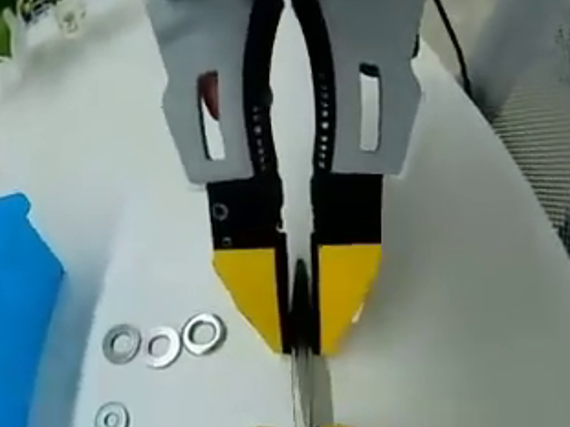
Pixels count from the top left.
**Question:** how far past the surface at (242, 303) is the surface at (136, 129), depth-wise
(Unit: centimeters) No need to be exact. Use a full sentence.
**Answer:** The depth gap between the surface at (242, 303) and the farther surface at (136, 129) is 16cm.

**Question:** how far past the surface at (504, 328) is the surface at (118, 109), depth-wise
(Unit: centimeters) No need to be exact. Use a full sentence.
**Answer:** The depth gap between the surface at (504, 328) and the farther surface at (118, 109) is 18cm.

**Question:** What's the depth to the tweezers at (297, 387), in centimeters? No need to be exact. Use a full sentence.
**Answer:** The z-distance from the camera to the tweezers at (297, 387) is 13cm.

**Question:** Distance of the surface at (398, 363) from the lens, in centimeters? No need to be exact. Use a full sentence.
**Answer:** In this image, the depth of the surface at (398, 363) is roughly 13cm.

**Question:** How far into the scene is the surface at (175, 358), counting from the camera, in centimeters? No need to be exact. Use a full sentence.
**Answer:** The camera sees the surface at (175, 358) at a depth of 15cm.

